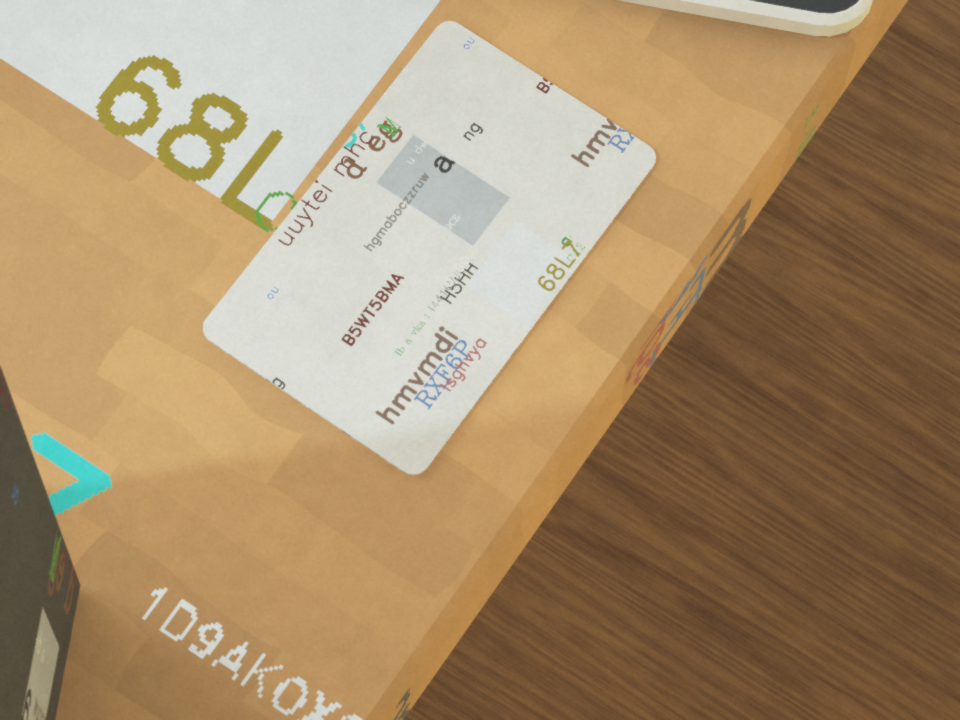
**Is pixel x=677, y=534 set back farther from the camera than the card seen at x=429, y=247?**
Yes

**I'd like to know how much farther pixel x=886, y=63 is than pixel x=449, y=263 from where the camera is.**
About 0.776 m

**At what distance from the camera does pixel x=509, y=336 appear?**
About 0.624 m

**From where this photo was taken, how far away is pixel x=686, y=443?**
About 1.341 m

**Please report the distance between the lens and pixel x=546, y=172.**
About 0.637 m

